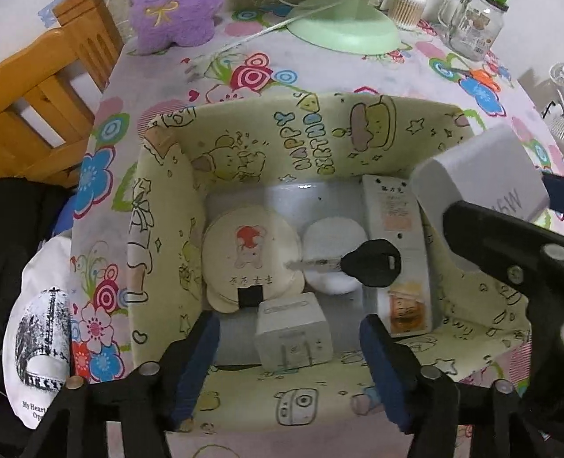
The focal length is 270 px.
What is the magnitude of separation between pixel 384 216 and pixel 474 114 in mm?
243

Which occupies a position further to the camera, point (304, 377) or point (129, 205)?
point (129, 205)

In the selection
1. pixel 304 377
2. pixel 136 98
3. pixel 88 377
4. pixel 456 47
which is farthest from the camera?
pixel 456 47

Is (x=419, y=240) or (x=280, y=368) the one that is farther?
(x=419, y=240)

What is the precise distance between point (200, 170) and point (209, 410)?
145 millimetres

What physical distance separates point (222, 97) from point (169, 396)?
27.8 centimetres

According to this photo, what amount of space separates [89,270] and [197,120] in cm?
17.3

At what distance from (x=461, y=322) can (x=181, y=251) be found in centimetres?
18.6

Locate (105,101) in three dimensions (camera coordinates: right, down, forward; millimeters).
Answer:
(-233, -173, 275)

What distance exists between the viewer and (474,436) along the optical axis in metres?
0.047

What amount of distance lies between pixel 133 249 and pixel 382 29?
0.415m

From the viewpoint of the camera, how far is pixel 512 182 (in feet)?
0.257

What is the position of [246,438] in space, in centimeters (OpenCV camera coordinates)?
(-2.7, 15.6, 15.8)

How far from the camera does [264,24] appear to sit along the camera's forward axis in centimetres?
32.3

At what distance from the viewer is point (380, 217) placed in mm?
185

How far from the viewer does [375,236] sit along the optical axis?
18.0 cm

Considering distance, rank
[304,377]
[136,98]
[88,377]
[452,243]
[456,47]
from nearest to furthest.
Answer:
[452,243], [304,377], [88,377], [136,98], [456,47]

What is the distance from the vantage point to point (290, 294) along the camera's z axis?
0.580ft

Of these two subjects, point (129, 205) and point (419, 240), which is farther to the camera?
point (129, 205)

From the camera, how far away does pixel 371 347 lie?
9.2cm

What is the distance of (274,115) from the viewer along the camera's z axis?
141mm

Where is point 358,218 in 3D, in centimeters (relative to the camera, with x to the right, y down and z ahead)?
(5.9, -0.8, 20.5)

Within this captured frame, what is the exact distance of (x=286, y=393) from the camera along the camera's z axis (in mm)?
97
